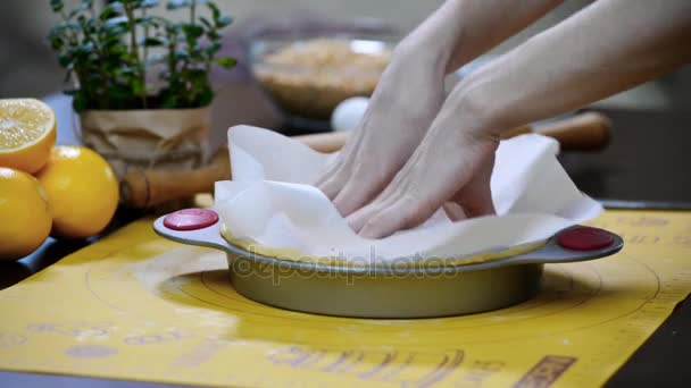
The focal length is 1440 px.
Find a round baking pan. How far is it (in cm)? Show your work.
Location: (385, 280)
Edge pixels: (153, 226), (617, 250)
Size in the image = sqrt((617 - 153)^2 + (250 - 226)^2) = 465 px
True size: about 31.8 cm
Distance = focal length * true size / size in the image = 1440 * 31.8 / 465 = 98.5 cm
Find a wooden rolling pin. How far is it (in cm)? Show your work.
Location: (329, 143)
Edge pixels: (121, 187), (608, 123)
Size in the image = sqrt((608 - 121)^2 + (187 - 123)^2) = 491 px
True size: about 44.6 cm
Distance = focal length * true size / size in the image = 1440 * 44.6 / 491 = 130.8 cm
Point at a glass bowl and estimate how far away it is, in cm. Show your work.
Location: (318, 72)
Edge pixels: (256, 77), (388, 62)
Size in the image = sqrt((388 - 256)^2 + (77 - 62)^2) = 133 px
True size: about 15.0 cm
Distance = focal length * true size / size in the image = 1440 * 15.0 / 133 = 162.4 cm
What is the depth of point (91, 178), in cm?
117.3
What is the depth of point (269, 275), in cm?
100.3
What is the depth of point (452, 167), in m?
1.018
